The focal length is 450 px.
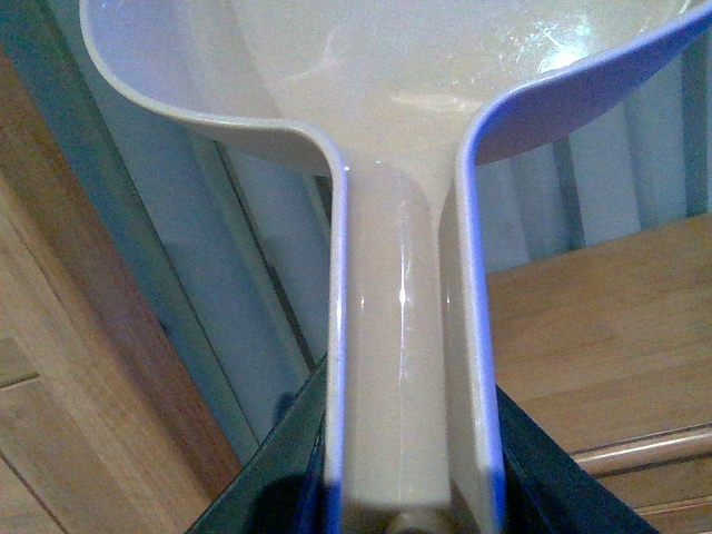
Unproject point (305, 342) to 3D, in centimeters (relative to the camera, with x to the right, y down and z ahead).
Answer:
(-9.2, 12.5, 81.0)

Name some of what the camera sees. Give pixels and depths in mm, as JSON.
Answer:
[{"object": "dustpan", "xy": [401, 100], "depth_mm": 165}]

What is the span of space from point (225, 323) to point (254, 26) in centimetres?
63.8

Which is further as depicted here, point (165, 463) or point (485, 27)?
point (165, 463)

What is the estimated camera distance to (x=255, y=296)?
780mm

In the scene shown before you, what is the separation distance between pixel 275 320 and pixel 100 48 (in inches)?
27.23

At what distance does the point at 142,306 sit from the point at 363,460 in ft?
1.006

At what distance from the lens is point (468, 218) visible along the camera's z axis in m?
0.080

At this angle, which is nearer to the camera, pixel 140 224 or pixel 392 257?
pixel 392 257

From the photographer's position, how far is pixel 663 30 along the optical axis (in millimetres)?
83

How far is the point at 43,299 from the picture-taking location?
270mm

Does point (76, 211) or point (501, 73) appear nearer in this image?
point (501, 73)

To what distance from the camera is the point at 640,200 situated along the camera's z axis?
27.81 inches

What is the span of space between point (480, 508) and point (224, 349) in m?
0.760

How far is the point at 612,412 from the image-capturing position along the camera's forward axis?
1.382 feet

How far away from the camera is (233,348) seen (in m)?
0.784

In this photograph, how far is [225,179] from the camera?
2.368 feet

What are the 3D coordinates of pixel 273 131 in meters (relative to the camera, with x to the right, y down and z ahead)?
(-0.018, -0.031, 0.098)
